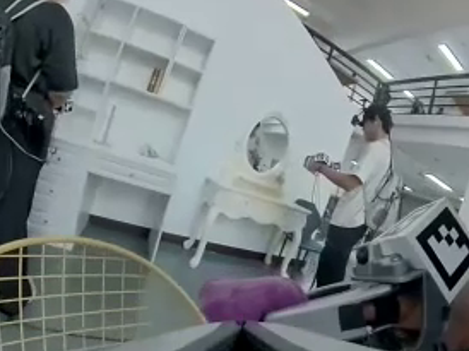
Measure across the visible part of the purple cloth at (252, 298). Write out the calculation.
Physical size ≈ 8.8 cm
Edges: (200, 302), (305, 296)
Size in the image = sqrt((305 - 200)^2 + (302 - 296)^2) = 105 px
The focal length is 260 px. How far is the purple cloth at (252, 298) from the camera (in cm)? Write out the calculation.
Distance = focal length * physical size / size in the image = 260 * 8.8 / 105 = 21.8 cm
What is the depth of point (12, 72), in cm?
67.5
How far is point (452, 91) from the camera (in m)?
3.476
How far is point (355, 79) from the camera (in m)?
4.426
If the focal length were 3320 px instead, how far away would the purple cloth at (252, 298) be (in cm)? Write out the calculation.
Distance = focal length * physical size / size in the image = 3320 * 8.8 / 105 = 278.2 cm
